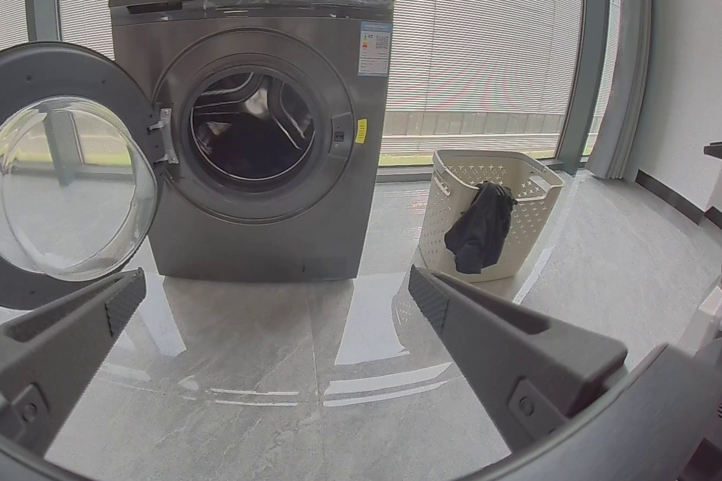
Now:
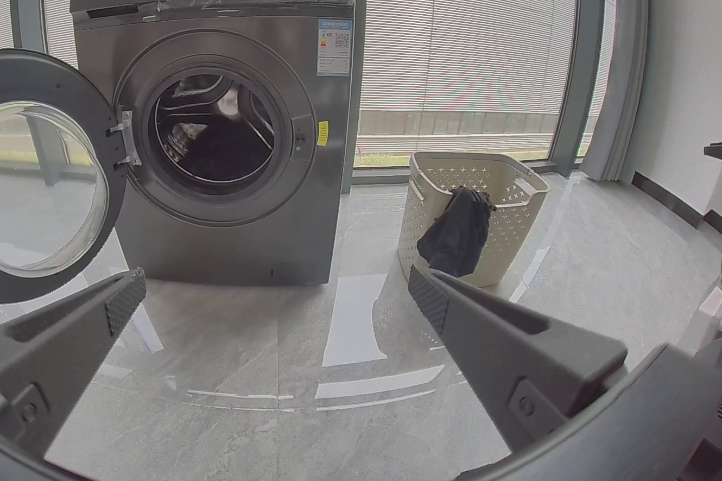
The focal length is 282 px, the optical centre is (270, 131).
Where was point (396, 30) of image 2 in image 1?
[412, 32]
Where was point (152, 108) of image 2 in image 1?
[191, 105]
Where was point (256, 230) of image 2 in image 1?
[291, 227]
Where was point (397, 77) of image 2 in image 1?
[413, 78]
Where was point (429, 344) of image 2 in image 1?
hidden
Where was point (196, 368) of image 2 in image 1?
[235, 366]
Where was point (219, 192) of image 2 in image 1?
[256, 190]
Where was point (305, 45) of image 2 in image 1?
[348, 46]
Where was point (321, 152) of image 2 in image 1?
[359, 149]
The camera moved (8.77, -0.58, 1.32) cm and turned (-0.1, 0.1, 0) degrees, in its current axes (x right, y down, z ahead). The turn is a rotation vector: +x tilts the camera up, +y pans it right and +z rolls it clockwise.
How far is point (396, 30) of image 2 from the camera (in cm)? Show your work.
In image 1: (412, 32)
Lens distortion: too large to triangulate
Estimated depth: about 112.3 cm
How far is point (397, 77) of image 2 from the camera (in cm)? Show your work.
In image 1: (413, 78)
Lens distortion: too large to triangulate
Estimated depth: about 119.9 cm
